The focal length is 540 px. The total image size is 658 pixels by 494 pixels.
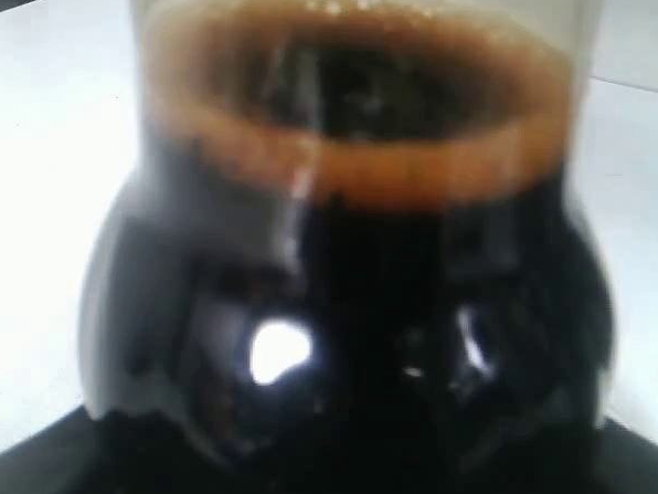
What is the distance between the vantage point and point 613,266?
319 mm

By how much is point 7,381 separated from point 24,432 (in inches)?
1.18

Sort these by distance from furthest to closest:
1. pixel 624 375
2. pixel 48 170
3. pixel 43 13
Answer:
1. pixel 43 13
2. pixel 48 170
3. pixel 624 375

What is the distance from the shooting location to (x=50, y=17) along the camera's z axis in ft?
1.88

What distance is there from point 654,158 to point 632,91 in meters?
0.12

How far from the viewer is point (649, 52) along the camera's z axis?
0.55 metres

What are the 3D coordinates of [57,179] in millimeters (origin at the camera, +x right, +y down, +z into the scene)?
(-178, -44, 358)

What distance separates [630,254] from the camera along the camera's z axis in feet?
1.08

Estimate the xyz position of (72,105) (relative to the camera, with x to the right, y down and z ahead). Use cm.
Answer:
(-20.5, -11.3, 43.3)

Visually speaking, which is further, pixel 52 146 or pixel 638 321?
pixel 52 146

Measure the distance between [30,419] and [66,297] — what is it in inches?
2.76

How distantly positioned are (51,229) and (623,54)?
0.55 m

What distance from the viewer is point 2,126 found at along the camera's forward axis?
40.4 centimetres

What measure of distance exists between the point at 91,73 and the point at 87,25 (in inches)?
4.66

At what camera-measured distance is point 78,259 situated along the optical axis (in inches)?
11.95

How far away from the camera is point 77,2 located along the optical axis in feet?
2.01

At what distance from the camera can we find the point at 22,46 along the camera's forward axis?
0.52 metres

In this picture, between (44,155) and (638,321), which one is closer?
(638,321)

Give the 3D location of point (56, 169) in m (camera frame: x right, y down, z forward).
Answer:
(-0.183, -0.052, 0.367)

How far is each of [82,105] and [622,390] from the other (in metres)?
0.42

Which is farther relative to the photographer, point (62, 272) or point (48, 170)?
point (48, 170)

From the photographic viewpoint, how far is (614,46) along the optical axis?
56.6cm

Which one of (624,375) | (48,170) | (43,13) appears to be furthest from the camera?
(43,13)
